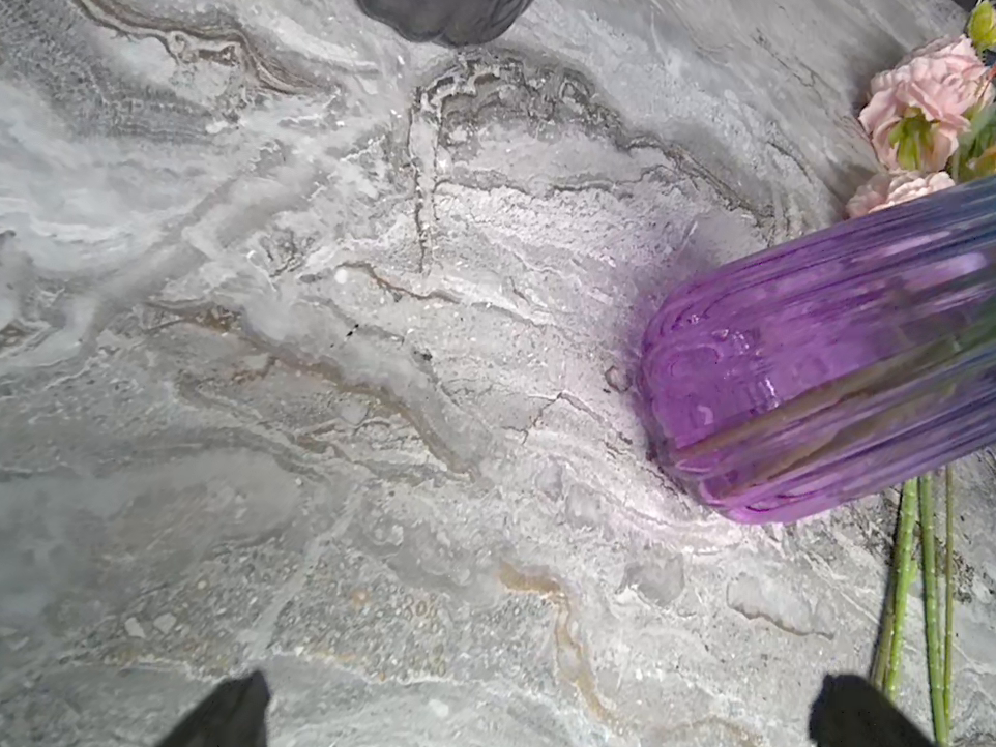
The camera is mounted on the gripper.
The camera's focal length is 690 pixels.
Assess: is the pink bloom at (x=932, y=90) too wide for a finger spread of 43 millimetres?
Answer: yes
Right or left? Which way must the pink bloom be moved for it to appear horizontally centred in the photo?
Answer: left
